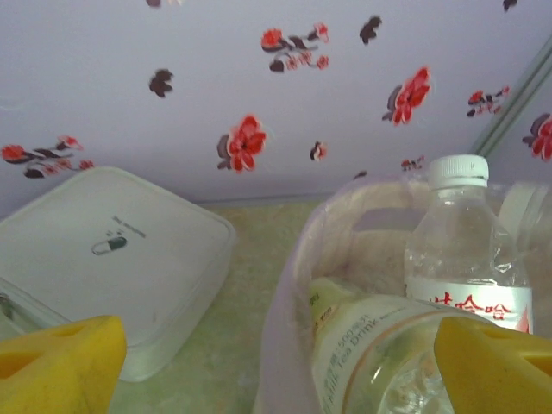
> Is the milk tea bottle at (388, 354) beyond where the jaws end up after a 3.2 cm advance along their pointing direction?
no
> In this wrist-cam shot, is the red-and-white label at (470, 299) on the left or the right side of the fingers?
right
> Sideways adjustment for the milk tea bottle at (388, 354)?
4.1 cm to the right
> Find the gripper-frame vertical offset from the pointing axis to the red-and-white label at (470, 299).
7.1 cm down
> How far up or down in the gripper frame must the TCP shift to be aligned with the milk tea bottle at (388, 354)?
3.9 cm down
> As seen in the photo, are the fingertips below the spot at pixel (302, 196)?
yes
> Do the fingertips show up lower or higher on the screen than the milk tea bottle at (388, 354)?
higher
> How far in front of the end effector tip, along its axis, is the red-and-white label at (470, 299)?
7.9 cm
